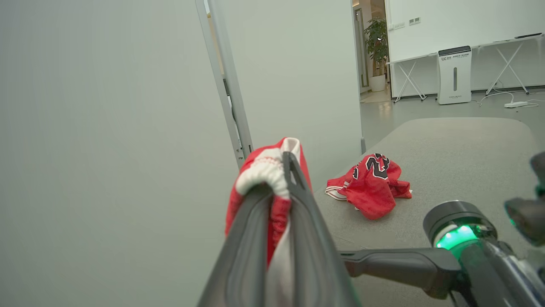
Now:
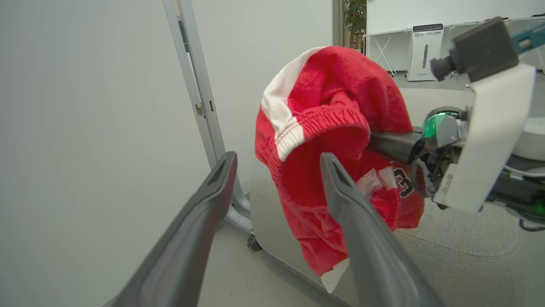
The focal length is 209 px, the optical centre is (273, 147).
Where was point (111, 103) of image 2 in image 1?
[168, 153]
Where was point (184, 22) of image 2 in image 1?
[227, 79]
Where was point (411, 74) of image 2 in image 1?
[442, 97]
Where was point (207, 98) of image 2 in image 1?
[247, 142]
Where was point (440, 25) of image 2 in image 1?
[467, 47]
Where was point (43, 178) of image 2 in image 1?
[111, 223]
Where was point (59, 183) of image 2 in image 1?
[123, 226]
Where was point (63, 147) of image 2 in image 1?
[128, 195]
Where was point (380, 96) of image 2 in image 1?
moved
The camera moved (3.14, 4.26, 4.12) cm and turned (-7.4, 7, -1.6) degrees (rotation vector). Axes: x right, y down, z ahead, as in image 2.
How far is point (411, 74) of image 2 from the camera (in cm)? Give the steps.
Match in image 1: (442, 97)
Lens distortion: small
With the camera's turn undone = (442, 97) rotated by (7.4, -7, 1.6) degrees = (410, 77)
Parallax in y = 77 − 74 = 3 px, too small to triangulate
Depth by eye ≈ 293.8 cm
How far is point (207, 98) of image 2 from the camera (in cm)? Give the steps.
Match in image 1: (247, 142)
Lens distortion: small
With the camera's turn undone = (247, 142) rotated by (7.4, -7, 1.6) degrees = (221, 113)
Parallax in y = 113 − 98 = 15 px
Pixels from centre = 113 − 147 = -34 px
Depth = (focal length × move down − pixels from centre × move ahead) ÷ parallax = (209 × 4.26 − (-34) × 4.12) ÷ 15 = (890.34 − (-140.08)) ÷ 15 = 1030.42 ÷ 15 = 68.7 cm
